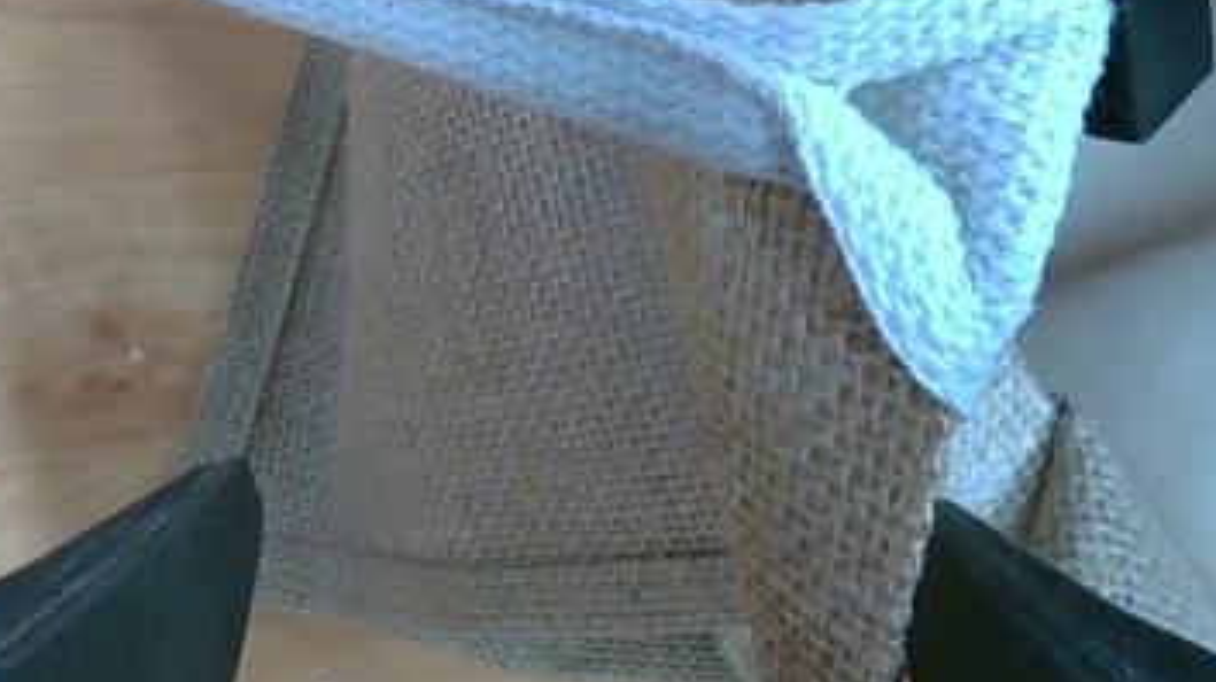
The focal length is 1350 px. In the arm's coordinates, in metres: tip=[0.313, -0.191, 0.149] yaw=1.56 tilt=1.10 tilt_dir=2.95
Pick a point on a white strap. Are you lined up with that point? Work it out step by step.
White strap: pixel (938, 167)
Spot straight below the gripper: (493, 533)
Gap right in the picture ≈ 0.009 m
Gap up in the picture ≈ 0.023 m
Picture right, in the arm's axes = (cos(yaw), sin(yaw)) = (cos(1.56), sin(1.56)) = (0.011, 1.000)
Picture up, in the arm's axes = (-sin(yaw), cos(yaw)) = (-1.000, 0.011)
Move = gap right × picture right + gap up × picture up = 0.009 × (0.011, 1.000) + 0.023 × (-1.000, 0.011) = (-0.023, 0.009) m
Goal = tip + move = (0.313, -0.191) + (-0.023, 0.009) = (0.290, -0.182) m
Length of the move = √((-0.023)² + 0.009²) = 0.025 m
Lined up (within 0.02 m)? 0.025 ≥ 0.02, so no
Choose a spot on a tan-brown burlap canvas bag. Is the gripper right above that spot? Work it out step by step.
Tan-brown burlap canvas bag: pixel (570, 397)
Spot straight below the gripper: (493, 533)
Gap right in the picture ≈ 0.005 m
Gap up in the picture ≈ 0.017 m
Picture right, in the arm's axes = (cos(yaw), sin(yaw)) = (cos(1.56), sin(1.56)) = (0.011, 1.000)
Picture up, in the arm's axes = (-sin(yaw), cos(yaw)) = (-1.000, 0.011)
Move = gap right × picture right + gap up × picture up = 0.005 × (0.011, 1.000) + 0.017 × (-1.000, 0.011) = (-0.017, 0.005) m
Goal = tip + move = (0.313, -0.191) + (-0.017, 0.005) = (0.296, -0.186) m
Length of the move = √((-0.017)² + 0.005²) = 0.018 m
Lined up (within 0.02 m)? 0.018 < 0.02, so yes
